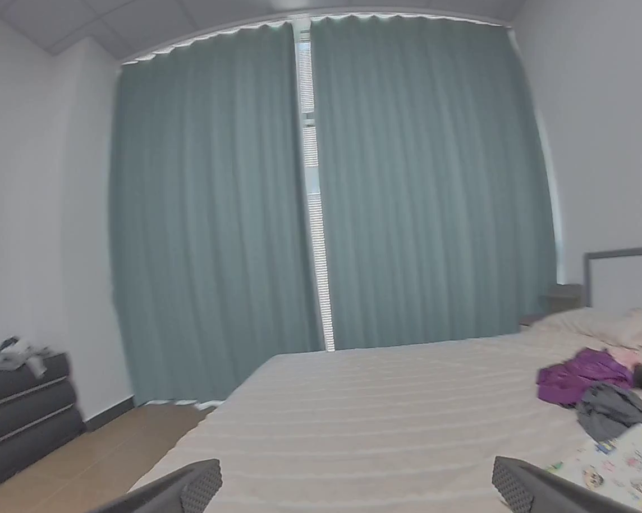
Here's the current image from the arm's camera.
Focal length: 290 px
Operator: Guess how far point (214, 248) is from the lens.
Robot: It's about 1.95 metres away.
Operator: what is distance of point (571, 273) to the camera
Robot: The camera is 1.60 metres from point (571, 273).
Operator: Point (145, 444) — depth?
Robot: Roughly 1.30 metres from the viewpoint.
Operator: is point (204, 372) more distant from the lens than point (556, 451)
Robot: Yes
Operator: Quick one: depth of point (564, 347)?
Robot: 0.95 metres from the camera.
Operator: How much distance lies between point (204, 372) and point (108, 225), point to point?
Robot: They're about 1.33 metres apart.
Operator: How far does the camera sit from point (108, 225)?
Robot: 2.01 metres or so.
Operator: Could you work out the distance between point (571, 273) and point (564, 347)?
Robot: 0.99 metres
